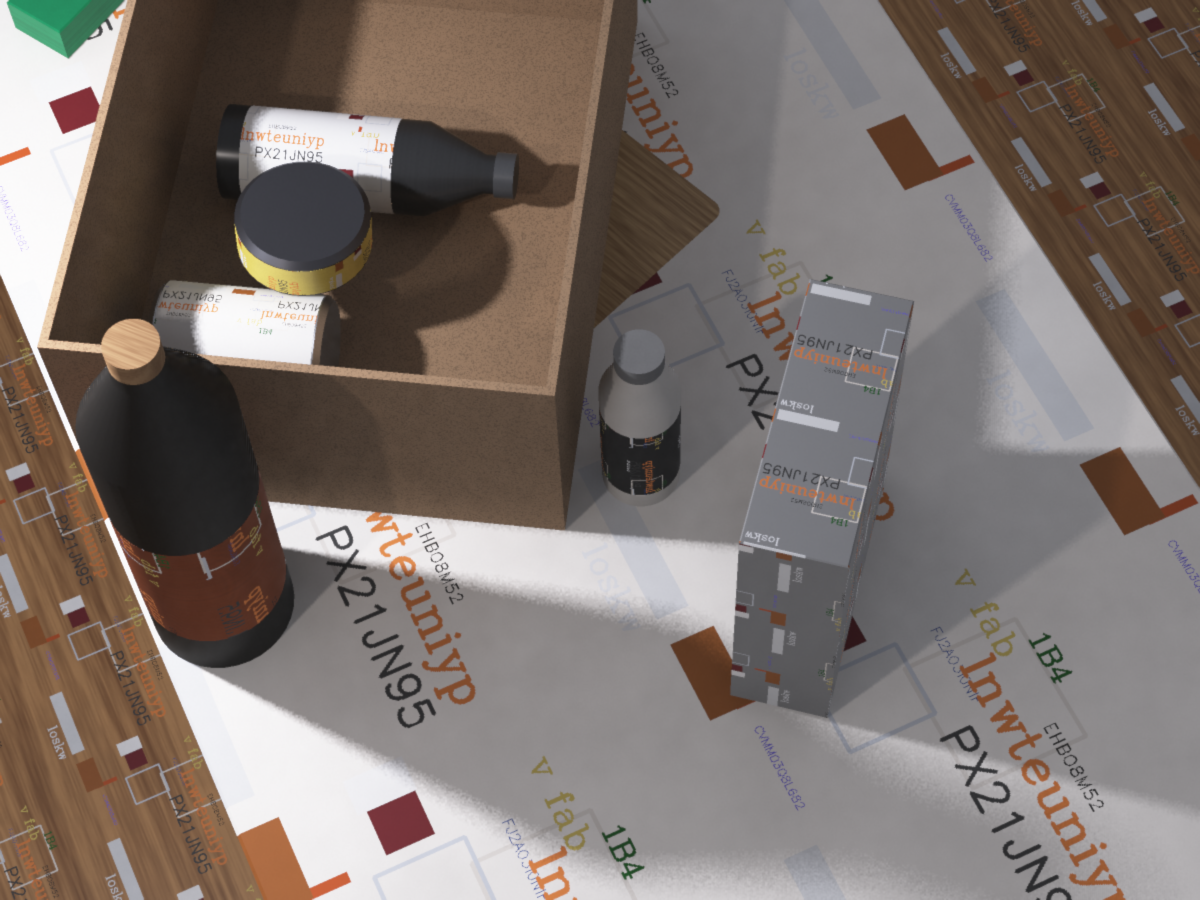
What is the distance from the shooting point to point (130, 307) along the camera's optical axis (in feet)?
5.394

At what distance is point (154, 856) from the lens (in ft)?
7.819

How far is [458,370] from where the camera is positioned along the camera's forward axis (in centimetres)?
165.0

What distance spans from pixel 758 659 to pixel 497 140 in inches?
17.55

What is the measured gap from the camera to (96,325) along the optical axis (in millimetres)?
1570

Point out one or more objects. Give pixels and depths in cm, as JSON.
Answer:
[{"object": "box", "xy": [817, 496], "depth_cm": 137.1}, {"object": "bottle", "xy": [640, 421], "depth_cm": 151.0}]

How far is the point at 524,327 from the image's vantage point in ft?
5.461

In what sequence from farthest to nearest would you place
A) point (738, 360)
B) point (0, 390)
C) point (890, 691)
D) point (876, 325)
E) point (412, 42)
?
point (0, 390) → point (412, 42) → point (738, 360) → point (890, 691) → point (876, 325)

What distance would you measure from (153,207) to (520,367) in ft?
0.868

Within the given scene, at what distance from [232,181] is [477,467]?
0.938ft

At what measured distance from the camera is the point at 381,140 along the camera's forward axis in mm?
1661

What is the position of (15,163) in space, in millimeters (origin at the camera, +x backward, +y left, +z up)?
(-1739, 397, 195)

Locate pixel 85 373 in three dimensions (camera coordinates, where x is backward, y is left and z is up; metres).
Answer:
(-1.491, 0.300, 0.045)

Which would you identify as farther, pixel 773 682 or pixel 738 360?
pixel 738 360

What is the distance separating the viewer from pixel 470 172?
1669 mm

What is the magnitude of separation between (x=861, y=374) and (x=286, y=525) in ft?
1.320

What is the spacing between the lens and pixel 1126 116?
2757 millimetres

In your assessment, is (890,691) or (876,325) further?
(890,691)
